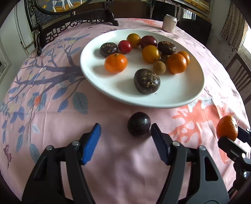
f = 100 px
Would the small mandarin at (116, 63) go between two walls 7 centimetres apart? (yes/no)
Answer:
Yes
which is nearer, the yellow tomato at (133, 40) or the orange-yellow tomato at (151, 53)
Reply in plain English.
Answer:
The orange-yellow tomato is closer to the camera.
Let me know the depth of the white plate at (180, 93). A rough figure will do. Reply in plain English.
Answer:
It's roughly 14 centimetres from the lens.
